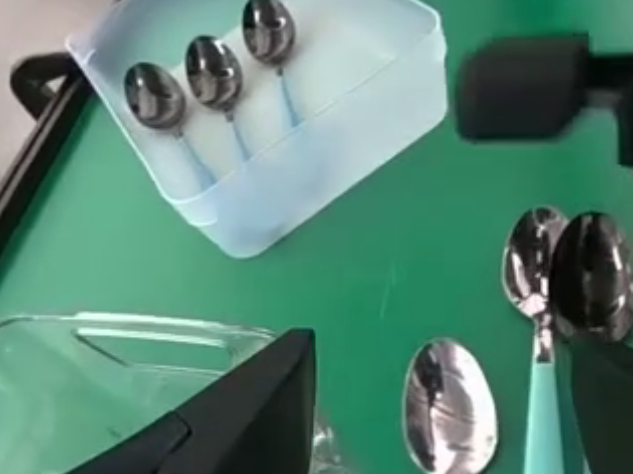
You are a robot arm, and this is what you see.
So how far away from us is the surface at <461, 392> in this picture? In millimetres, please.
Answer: ~281 millimetres
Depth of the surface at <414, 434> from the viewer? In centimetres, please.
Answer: ~28.4 centimetres
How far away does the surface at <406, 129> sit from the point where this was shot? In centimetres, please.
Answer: ~39.8 centimetres
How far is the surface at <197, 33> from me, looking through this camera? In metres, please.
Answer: ~0.547 metres
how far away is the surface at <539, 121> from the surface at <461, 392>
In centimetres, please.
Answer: ~14.0 centimetres
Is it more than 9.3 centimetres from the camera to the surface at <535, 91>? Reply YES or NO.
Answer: YES
